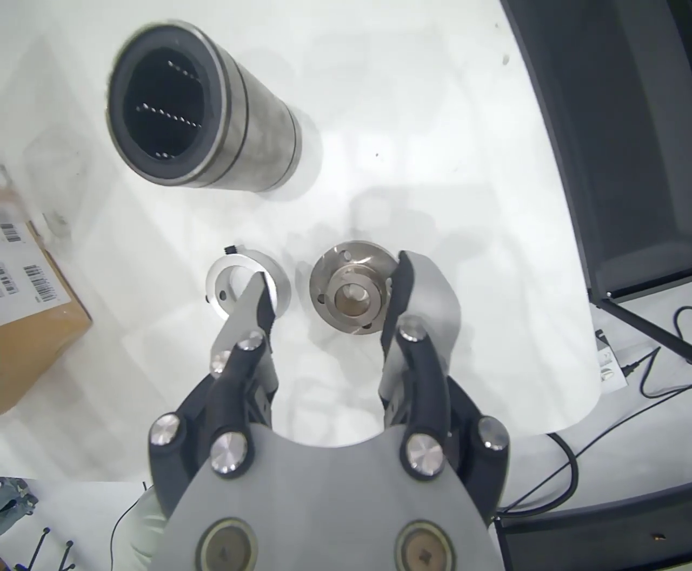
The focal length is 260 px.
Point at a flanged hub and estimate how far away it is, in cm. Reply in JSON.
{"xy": [351, 294], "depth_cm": 13.1}
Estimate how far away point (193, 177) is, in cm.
8.7
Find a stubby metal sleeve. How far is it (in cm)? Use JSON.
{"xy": [216, 125], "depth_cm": 8.0}
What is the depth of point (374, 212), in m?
0.14
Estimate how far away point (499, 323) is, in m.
0.14
